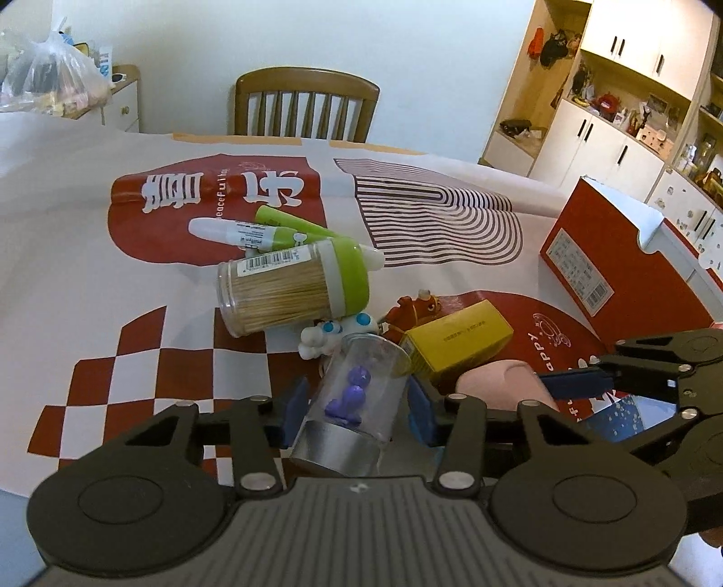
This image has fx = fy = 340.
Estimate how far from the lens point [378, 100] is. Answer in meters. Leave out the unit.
1.012

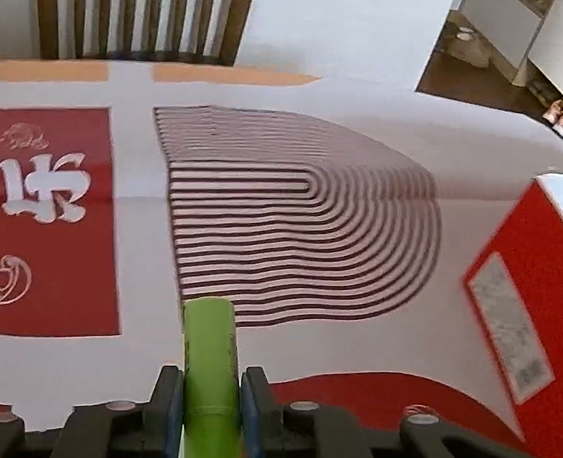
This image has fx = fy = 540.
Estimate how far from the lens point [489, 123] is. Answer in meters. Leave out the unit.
0.584

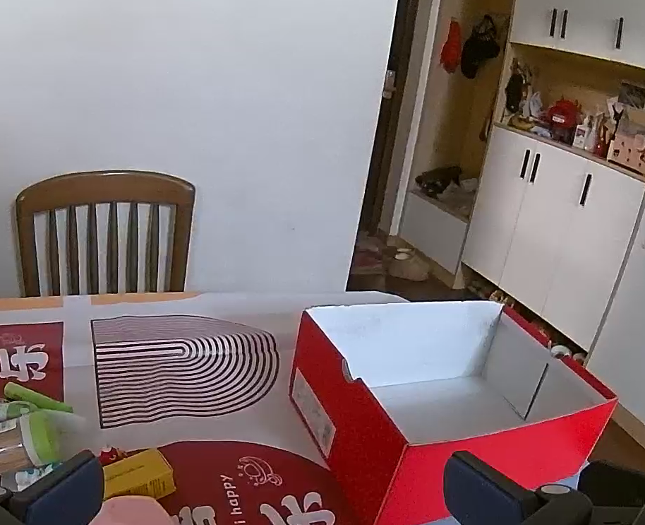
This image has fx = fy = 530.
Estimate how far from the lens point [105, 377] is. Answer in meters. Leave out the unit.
0.533

